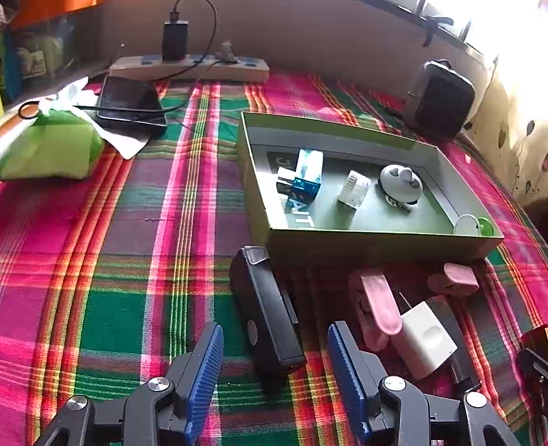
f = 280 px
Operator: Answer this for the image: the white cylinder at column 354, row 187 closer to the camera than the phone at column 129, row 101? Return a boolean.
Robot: true
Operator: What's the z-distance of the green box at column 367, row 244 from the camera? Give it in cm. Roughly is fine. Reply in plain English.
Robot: The depth is 17cm.
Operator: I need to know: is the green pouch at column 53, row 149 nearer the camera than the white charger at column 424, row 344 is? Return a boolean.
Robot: false
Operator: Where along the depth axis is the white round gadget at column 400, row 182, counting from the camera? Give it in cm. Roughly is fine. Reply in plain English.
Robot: Depth: 25cm.
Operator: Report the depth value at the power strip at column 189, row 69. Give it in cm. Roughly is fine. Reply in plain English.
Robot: That's 37cm.
